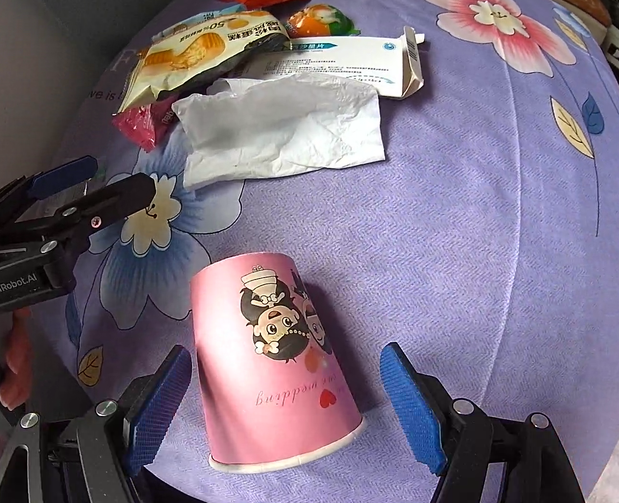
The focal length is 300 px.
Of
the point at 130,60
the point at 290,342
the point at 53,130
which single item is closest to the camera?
the point at 290,342

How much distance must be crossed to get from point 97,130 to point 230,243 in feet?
0.764

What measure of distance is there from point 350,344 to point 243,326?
0.067 metres

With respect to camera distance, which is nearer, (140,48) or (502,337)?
(502,337)

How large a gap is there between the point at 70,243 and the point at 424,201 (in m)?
0.174

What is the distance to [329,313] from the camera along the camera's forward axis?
155 mm

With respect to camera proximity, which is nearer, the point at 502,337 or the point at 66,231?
the point at 66,231

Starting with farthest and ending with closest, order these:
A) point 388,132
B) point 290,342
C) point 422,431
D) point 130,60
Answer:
point 130,60 → point 388,132 → point 290,342 → point 422,431

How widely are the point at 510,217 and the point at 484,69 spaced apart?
127mm

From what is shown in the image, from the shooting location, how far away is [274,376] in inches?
3.85

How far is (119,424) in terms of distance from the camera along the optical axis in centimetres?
6.2

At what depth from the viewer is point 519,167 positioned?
0.488 feet

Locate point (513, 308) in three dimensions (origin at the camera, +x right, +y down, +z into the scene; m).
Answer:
(0.114, 0.029, 0.133)

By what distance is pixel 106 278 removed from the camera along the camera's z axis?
0.648ft

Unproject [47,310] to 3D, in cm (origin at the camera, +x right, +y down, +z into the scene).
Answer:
(-27.0, 5.6, 21.1)

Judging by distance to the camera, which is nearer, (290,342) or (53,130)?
(290,342)

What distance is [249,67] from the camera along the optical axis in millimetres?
186

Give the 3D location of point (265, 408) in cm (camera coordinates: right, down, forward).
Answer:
(-1.5, 5.5, 9.2)

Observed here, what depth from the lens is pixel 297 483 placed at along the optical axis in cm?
13.3

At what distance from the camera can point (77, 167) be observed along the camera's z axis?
0.529 feet

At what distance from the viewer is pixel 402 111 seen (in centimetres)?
17.3

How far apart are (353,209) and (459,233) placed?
0.062 m
